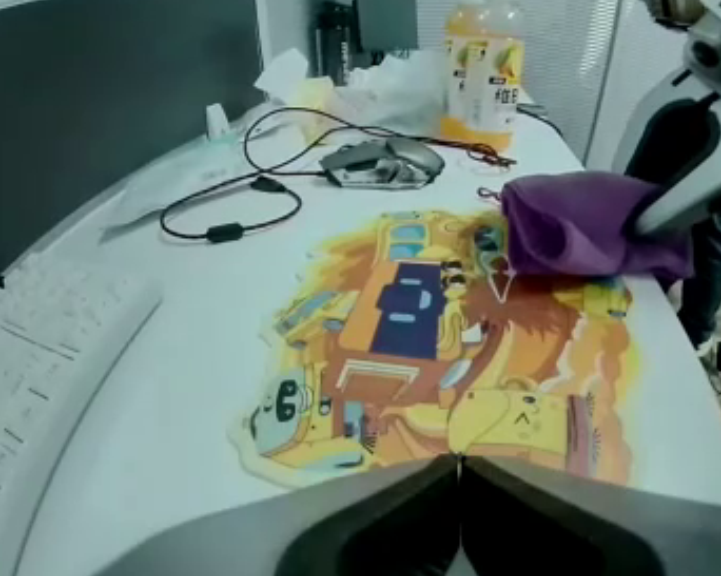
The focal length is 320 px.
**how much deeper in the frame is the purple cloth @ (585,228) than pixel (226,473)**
3.5 centimeters

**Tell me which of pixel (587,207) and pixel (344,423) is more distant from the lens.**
pixel (587,207)

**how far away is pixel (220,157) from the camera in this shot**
40.5 centimeters

